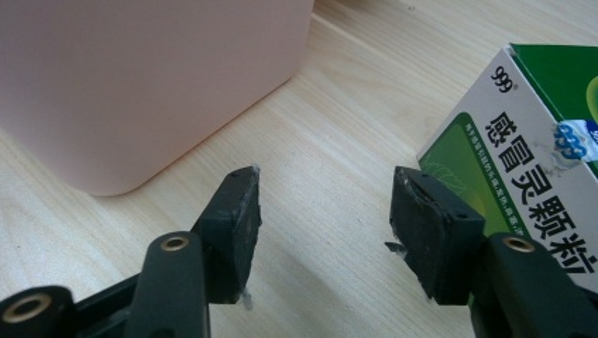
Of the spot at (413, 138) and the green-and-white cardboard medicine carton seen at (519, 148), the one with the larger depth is the spot at (413, 138).
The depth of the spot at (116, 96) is 10.4 centimeters.
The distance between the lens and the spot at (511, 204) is 11.3 centimeters.
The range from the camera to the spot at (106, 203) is 14.1 centimeters.
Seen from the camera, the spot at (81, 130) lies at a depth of 10.4 centimeters.
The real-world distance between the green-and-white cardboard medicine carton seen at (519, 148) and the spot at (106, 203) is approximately 17.3 centimeters.
